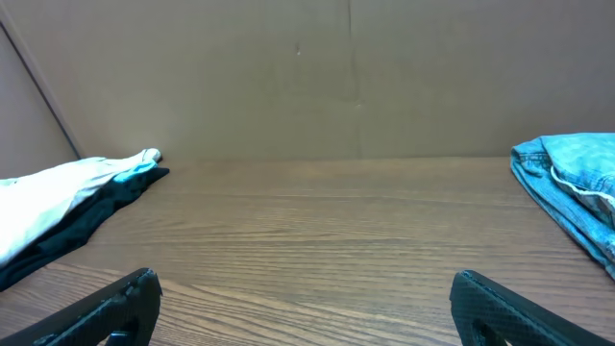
Q1. The denim shorts at pixel (572, 184) sideways from the fingers: how far? No need to be exact. Say it as you would aloud.
A1. twelve inches to the right

Q2. Looking down the gripper's axis, how far ahead of the tips is the denim shorts at pixel (572, 184)? No need to be exact. Say it as you would aloud.
A2. ten inches

